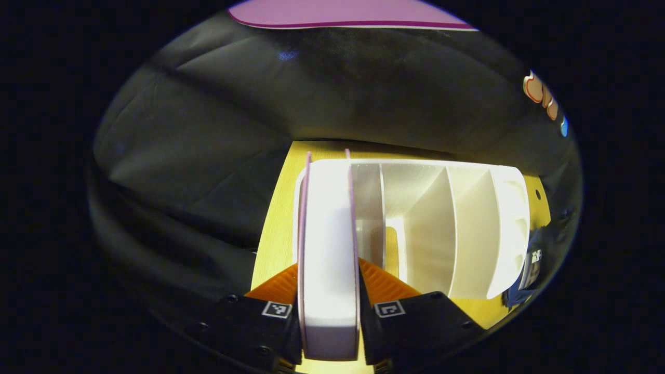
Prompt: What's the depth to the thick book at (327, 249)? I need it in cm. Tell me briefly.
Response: The distance from the camera to the thick book at (327, 249) is 10.8 centimetres.

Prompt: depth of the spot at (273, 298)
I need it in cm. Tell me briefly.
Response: The camera sees the spot at (273, 298) at a depth of 7.3 centimetres.

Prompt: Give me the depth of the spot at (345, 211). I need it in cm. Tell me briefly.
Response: Along the camera's viewing axis, the spot at (345, 211) is 12.5 centimetres out.

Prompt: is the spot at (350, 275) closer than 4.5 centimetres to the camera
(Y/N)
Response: N

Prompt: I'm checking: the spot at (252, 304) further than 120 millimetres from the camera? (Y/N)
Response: N

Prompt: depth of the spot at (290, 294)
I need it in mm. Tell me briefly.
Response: From the lens, the spot at (290, 294) is about 78 millimetres away.

